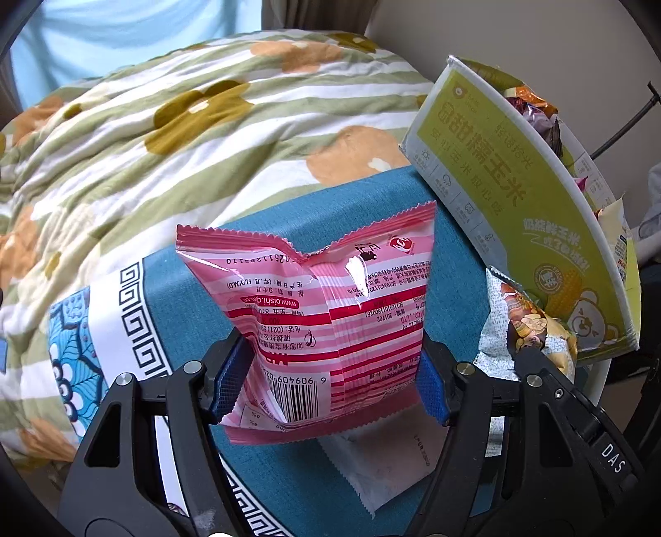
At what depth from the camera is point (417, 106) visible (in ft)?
2.13

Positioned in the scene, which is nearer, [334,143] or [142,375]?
[142,375]

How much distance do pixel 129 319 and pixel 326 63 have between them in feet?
2.70

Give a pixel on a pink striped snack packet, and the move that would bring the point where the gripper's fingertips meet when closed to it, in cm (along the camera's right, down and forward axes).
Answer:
[331, 314], offset (0.0, -1.6, -5.4)

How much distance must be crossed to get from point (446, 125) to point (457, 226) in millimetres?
100

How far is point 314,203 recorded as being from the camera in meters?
0.22

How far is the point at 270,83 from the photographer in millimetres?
536

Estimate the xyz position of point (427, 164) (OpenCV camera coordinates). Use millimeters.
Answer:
(95, -88, 227)

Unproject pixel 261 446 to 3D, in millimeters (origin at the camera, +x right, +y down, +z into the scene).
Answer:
(-45, 125, 125)

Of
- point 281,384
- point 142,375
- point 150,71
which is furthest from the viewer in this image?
point 150,71

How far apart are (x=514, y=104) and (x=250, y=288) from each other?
27.2 cm

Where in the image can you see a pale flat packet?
(393, 463)

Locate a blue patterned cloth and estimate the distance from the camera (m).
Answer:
(351, 203), 0.220 m

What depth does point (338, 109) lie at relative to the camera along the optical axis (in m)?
0.55

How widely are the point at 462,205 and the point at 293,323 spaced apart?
201mm

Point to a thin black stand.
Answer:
(625, 128)

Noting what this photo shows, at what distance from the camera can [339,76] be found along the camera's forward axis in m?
0.63

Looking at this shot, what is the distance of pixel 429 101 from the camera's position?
0.19 m

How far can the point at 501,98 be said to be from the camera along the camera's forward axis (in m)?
0.13

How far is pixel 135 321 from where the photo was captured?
0.14 m

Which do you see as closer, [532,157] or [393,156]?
[532,157]
